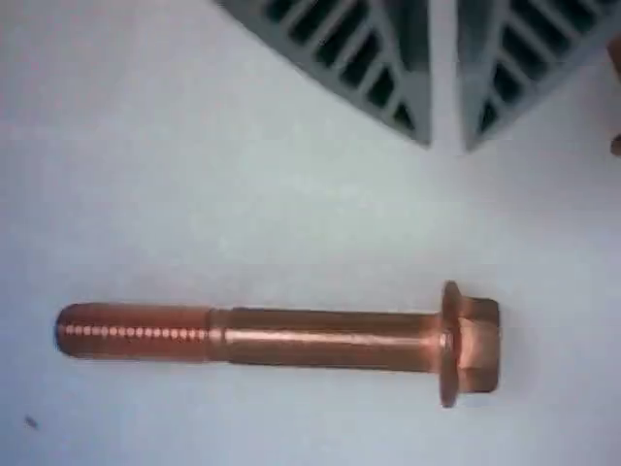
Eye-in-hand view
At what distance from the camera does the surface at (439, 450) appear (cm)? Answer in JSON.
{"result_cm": 17}
